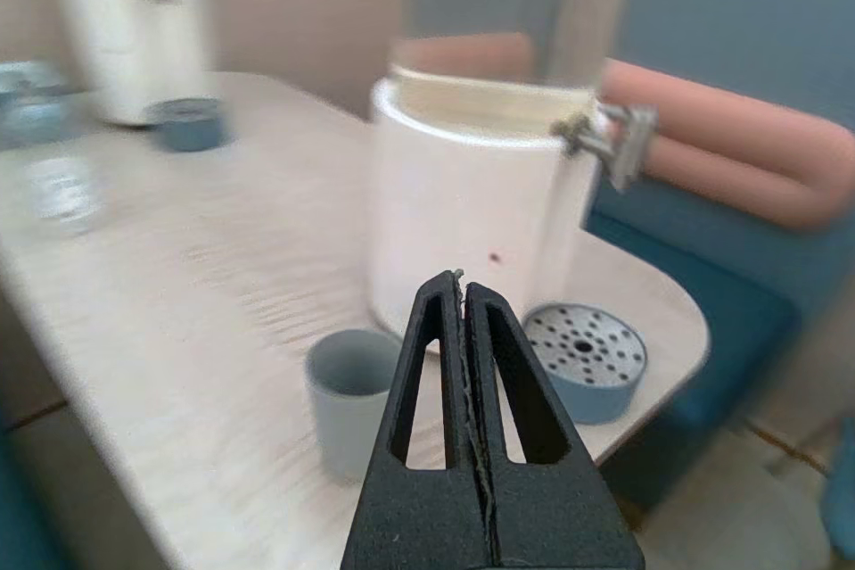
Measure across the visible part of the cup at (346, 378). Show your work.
True size ≈ 12.4 cm
Endpoints: (324, 467), (359, 330)
Size in the image = sqrt((359 - 324)^2 + (467 - 330)^2) = 141 px
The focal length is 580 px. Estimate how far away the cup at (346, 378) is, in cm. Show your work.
Depth = focal length * true size / size in the image = 580 * 12.4 / 141 = 51.0 cm
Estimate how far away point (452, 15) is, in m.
0.436
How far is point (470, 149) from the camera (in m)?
0.467
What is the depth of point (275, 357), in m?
0.618
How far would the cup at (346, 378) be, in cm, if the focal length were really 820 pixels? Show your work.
Depth = focal length * true size / size in the image = 820 * 12.4 / 141 = 72.1 cm
